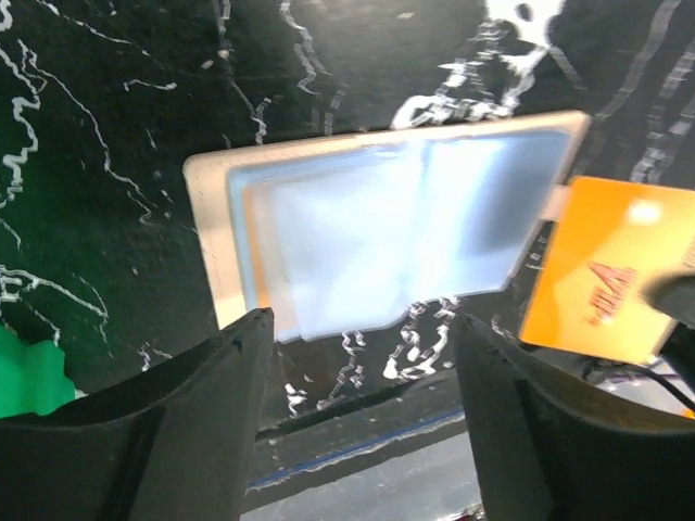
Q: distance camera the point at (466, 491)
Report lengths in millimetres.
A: approximately 662 millimetres
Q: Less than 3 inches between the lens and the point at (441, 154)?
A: no
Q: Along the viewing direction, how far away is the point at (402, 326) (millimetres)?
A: approximately 268 millimetres
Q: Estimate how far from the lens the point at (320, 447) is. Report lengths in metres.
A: approximately 0.365 metres
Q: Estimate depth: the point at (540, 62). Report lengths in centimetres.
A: approximately 16.7 centimetres
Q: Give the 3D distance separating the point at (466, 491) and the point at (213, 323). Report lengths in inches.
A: approximately 23.2 inches
